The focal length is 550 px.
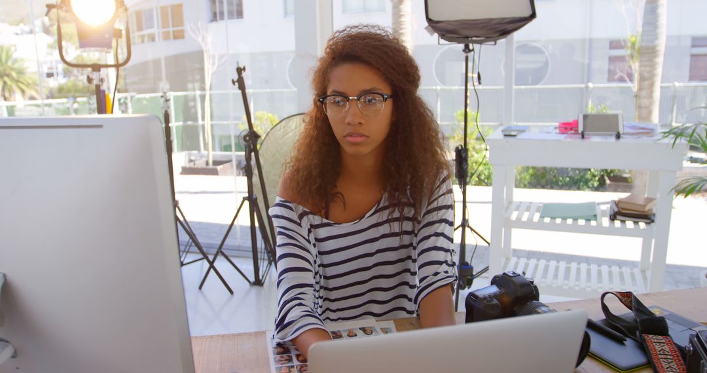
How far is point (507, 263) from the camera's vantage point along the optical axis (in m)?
3.03

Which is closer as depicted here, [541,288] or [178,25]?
[541,288]

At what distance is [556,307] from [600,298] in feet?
0.49

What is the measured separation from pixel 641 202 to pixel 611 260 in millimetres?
1069

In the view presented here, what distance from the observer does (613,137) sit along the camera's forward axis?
2.65 metres

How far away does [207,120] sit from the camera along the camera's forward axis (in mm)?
4066

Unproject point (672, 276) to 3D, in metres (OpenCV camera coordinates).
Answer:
(2.00, 0.57, 3.43)

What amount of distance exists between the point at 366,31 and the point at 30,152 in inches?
36.2

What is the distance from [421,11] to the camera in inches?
146

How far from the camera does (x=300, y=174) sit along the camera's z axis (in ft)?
4.53

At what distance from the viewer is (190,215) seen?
4539mm

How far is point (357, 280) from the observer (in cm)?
138

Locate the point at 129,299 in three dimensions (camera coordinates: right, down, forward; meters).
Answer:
(-0.26, 0.13, 0.63)

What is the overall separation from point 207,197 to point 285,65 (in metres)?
1.39

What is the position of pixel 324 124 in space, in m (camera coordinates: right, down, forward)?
(-0.08, -0.17, 1.46)

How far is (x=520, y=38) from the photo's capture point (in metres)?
3.60

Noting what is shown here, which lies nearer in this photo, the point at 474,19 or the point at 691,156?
the point at 474,19

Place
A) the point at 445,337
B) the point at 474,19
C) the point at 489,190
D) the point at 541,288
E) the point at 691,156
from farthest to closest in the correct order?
the point at 489,190 → the point at 691,156 → the point at 541,288 → the point at 474,19 → the point at 445,337

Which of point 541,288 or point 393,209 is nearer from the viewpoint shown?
point 393,209

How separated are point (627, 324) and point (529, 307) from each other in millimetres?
228

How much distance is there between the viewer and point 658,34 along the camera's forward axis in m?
3.25

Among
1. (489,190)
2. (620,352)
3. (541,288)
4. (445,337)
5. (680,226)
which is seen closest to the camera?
(445,337)

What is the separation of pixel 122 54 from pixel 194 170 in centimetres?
100
